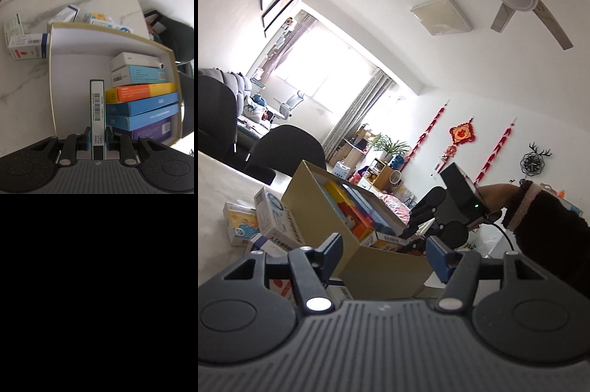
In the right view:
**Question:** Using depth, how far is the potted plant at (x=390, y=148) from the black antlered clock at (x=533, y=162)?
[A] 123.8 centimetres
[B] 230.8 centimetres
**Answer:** [B] 230.8 centimetres

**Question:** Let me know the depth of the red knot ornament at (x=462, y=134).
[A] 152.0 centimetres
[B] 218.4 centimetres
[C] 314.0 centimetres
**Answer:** [C] 314.0 centimetres

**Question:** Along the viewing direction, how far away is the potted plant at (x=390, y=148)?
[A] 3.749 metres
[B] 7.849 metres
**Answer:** [A] 3.749 metres

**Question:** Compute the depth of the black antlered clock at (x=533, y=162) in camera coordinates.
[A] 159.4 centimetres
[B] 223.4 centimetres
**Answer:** [B] 223.4 centimetres

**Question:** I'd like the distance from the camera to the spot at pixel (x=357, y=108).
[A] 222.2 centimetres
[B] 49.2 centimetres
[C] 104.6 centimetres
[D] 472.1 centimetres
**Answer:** [D] 472.1 centimetres

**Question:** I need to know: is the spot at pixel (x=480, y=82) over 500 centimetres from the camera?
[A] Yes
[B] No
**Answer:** [B] No

